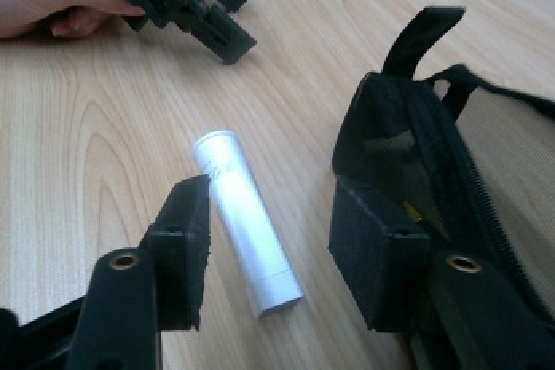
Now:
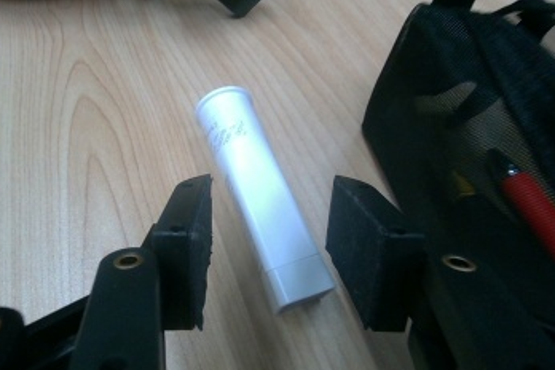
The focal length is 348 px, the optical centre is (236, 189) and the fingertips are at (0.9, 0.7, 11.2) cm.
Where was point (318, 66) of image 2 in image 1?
[297, 108]
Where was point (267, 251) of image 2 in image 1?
[249, 266]
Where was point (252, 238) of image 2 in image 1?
[237, 256]
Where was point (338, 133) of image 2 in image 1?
[313, 167]
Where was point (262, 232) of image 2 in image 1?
[245, 251]
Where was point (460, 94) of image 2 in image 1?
[409, 138]
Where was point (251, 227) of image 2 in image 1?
[236, 247]
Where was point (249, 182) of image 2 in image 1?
[236, 210]
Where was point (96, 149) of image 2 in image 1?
[107, 180]
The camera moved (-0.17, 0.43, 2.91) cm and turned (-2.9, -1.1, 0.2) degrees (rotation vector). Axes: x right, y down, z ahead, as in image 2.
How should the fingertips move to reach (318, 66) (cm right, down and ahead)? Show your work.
Same point in image 1: (297, 108)
Lens distortion: small
With the camera's turn undone = (297, 108) rotated by (2.9, 1.1, -0.2) degrees = (304, 89)
Shift in y = 89 - 66 = 23 px
Pixels from centre = 89 - 189 = -100 px
Depth = (focal length × move down - pixels from centre × move ahead) / shift = (348 × 0.43 - (-100) × 2.91) / 23 = (149.64 - (-291)) / 23 = 440.64 / 23 = 19.2 cm
Right of the camera = (x - centre x) × depth / focal length = (318 - 236) × 19.2 / 348 = 4.5 cm
Down from the camera = (y - centre y) × depth / focal length = (66 - 189) × 19.2 / 348 = -6.8 cm
Offset = (right, down, depth) - fingertips = (4.5, -6.8, 19.2) - (0.9, 0.7, 11.2) = (3.6, -7.5, 8.0) cm
Would closing now pinch that exact spot? no
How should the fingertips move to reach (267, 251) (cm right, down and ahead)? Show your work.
Same point in image 1: (249, 266)
Lens distortion: small
With the camera's turn undone = (249, 266) rotated by (2.9, 1.1, -0.2) degrees = (256, 248)
Shift in x = 256 - 267 = -11 px
Pixels from centre = 256 - 236 = 20 px
Depth = (focal length × move right - pixels from centre × move ahead) / shift = (348 × (-0.17) - 20 × 2.91) / (-11) = (-59.16 - 58.2) / (-11) = -117.36 / (-11) = 10.7 cm
Right of the camera = (x - centre x) × depth / focal length = (267 - 236) × 10.7 / 348 = 1.0 cm
Down from the camera = (y - centre y) × depth / focal length = (251 - 189) × 10.7 / 348 = 1.9 cm
Offset = (right, down, depth) - fingertips = (1.0, 1.9, 10.7) - (0.9, 0.7, 11.2) = (0.1, 1.2, -0.5) cm
Would closing now pinch that exact spot? yes
